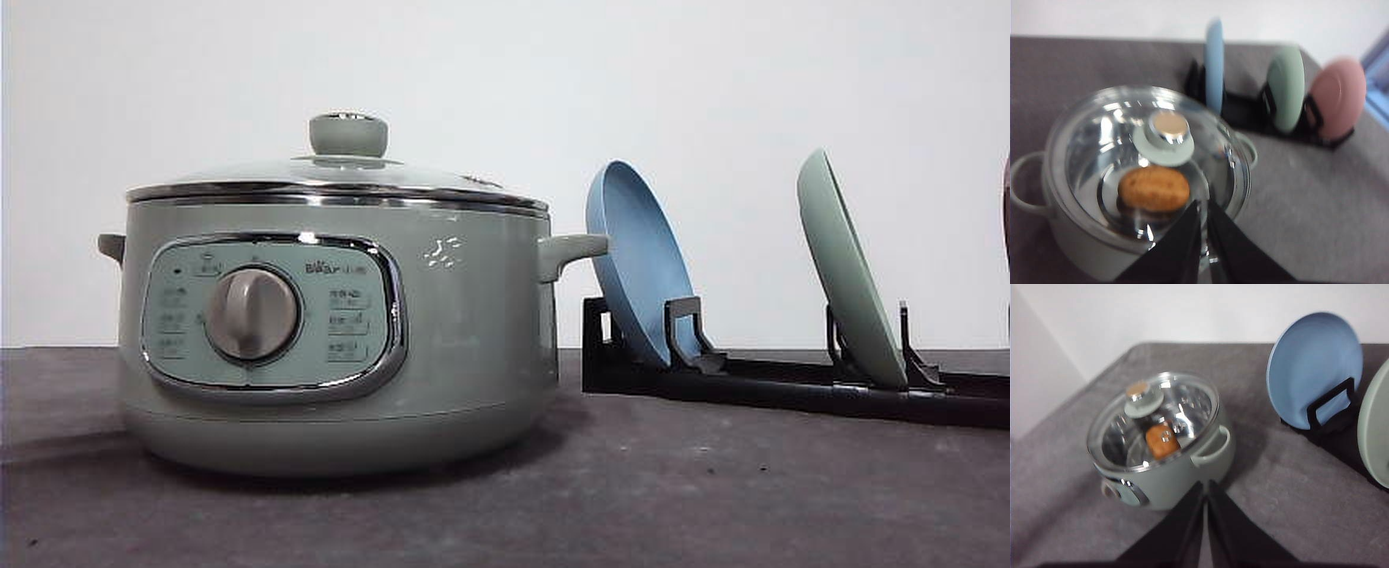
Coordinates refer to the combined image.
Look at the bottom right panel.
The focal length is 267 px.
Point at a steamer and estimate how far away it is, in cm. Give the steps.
Position in the image: (1163, 444)
Edges: (1098, 470), (1225, 414)
Apparent size = sqrt((1225 - 1098)^2 + (470 - 414)^2) = 139 px
Actual size ≈ 22.1 cm
Depth = focal length * actual size / apparent size = 267 * 22.1 / 139 = 42.5 cm
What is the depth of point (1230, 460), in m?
0.454
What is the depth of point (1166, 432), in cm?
48.4
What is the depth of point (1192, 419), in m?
0.544
